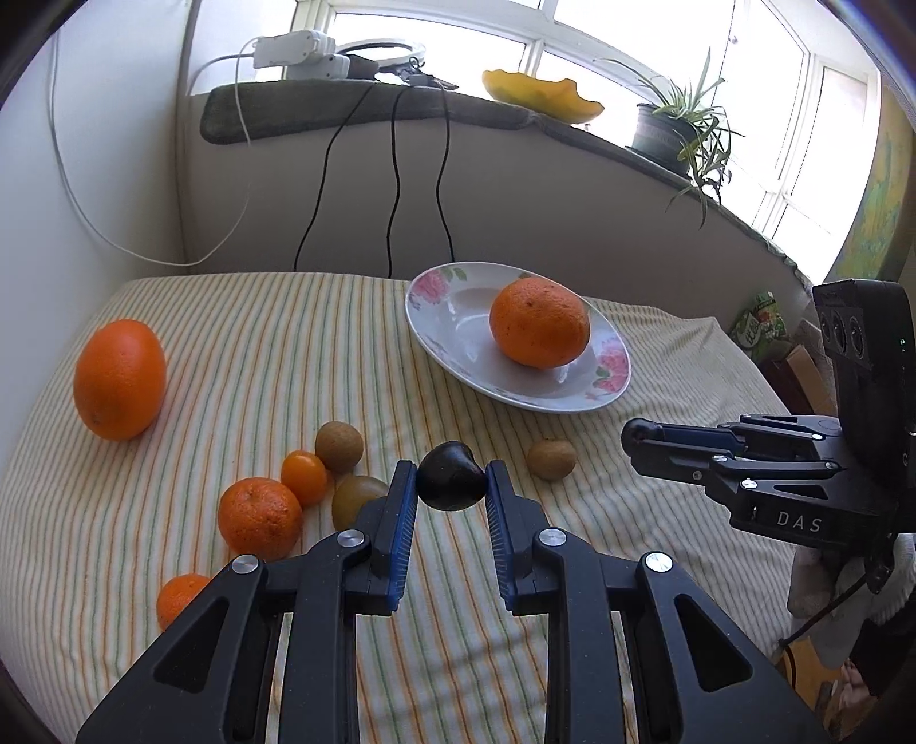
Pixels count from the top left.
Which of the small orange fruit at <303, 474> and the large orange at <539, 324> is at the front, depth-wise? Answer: The small orange fruit is in front.
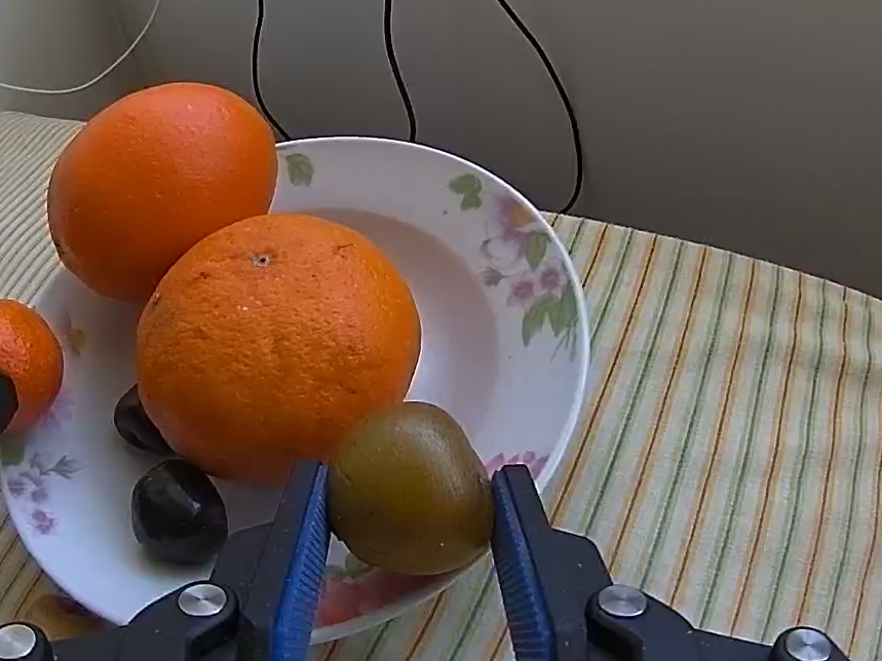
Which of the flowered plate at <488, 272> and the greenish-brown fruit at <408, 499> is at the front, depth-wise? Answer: The greenish-brown fruit is in front.
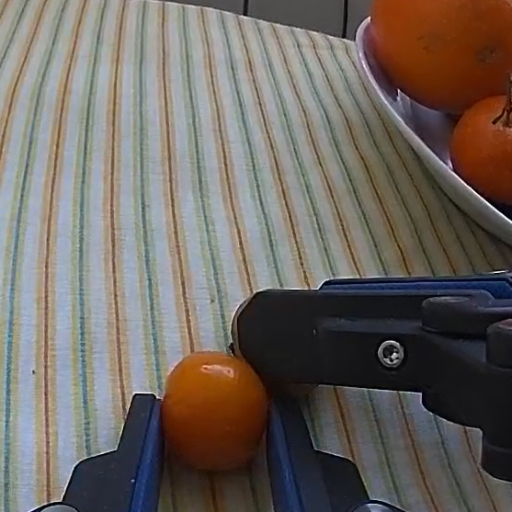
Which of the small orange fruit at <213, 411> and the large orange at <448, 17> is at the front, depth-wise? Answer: The small orange fruit is in front.
